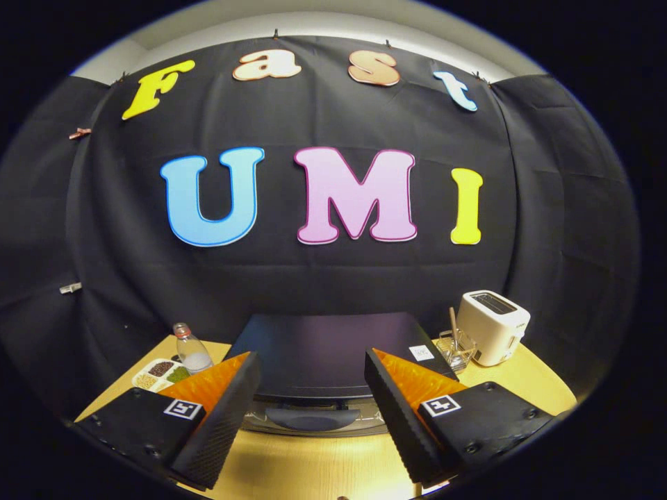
In this image, the depth of the surface at (351, 312) is roughly 66.4 centimeters.
The surface at (456, 357) lies at roughly 46.0 centimeters from the camera.
The camera is separated from the surface at (238, 268) by 59.4 centimeters.
